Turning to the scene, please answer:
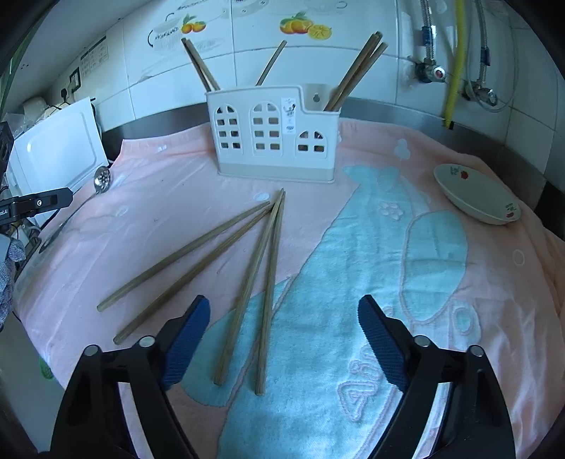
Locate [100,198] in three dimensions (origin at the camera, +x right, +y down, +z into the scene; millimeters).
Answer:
(-374, -86, 326)

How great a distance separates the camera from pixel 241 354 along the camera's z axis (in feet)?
0.452

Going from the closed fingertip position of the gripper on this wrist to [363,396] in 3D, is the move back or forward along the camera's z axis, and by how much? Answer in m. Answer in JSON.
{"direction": "back", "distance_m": 0.019}

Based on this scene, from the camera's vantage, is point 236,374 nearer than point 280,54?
Yes

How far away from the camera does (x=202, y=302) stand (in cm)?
10.2

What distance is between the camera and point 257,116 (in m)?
0.258

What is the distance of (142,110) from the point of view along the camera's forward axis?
0.425m

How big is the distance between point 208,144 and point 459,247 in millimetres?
482

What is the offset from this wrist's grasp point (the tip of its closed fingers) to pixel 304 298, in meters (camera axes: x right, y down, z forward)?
(0.017, 0.011, 0.043)

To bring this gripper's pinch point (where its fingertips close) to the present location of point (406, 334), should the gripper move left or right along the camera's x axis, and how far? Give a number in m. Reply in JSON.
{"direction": "right", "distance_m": 0.049}

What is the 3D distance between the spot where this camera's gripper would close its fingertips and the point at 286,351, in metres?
0.043

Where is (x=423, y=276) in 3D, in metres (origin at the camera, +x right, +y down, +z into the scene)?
(0.136, 0.035, 0.175)

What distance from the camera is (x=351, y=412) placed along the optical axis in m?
0.102

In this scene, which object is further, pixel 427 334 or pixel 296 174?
pixel 296 174

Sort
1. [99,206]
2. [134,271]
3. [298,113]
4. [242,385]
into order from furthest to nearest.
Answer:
[99,206], [298,113], [134,271], [242,385]

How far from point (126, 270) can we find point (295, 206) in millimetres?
217

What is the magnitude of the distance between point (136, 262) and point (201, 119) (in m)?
0.360

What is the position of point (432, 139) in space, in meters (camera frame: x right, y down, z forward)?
(0.304, -0.204, 0.325)

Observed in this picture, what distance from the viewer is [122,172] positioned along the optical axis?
0.406 meters

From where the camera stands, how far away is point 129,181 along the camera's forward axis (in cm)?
36.1

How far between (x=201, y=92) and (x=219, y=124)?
21.5cm

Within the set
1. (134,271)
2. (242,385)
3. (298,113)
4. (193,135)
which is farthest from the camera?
(193,135)

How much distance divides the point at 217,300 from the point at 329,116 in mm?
250

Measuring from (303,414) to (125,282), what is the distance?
20.7 centimetres

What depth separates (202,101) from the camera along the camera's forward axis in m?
0.403

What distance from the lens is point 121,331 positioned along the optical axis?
14.2 centimetres
